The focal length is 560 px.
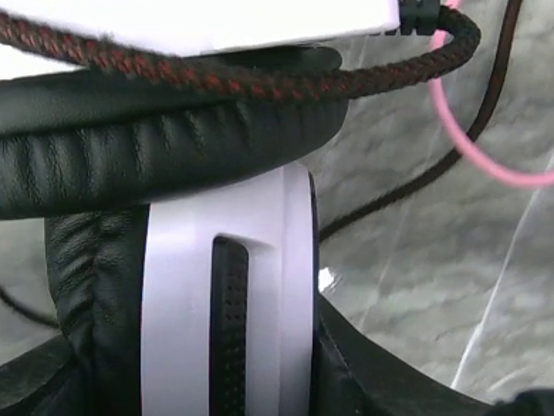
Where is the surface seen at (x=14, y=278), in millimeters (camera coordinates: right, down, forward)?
(-122, 33, 251)

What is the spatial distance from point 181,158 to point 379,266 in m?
0.15

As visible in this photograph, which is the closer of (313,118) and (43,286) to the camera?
(313,118)

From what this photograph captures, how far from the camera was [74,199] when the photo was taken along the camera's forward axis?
0.264ft

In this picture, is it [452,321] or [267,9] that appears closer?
[267,9]

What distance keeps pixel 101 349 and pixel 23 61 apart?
4.7cm

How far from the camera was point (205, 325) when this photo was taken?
9.3 cm

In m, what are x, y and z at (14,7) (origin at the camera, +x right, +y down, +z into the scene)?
(-0.036, -0.028, 0.075)

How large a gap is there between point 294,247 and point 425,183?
0.12 metres

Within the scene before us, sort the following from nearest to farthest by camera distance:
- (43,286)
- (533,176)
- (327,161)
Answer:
(533,176)
(327,161)
(43,286)

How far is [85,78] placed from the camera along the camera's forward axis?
0.08 m

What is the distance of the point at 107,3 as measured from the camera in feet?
0.26

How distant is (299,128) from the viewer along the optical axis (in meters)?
0.09

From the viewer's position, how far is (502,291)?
212 mm

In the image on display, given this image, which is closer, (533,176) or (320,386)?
(320,386)

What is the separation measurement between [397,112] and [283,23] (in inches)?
5.01

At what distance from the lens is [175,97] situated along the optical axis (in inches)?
3.19

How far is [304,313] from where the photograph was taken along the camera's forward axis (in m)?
0.10

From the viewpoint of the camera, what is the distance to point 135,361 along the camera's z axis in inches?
3.60

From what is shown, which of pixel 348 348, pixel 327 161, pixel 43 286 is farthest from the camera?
pixel 43 286

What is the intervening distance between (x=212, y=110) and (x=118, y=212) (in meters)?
0.02

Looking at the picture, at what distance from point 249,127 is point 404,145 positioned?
13.2 centimetres

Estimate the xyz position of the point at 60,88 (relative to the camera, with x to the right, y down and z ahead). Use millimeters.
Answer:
(-30, -17, 76)
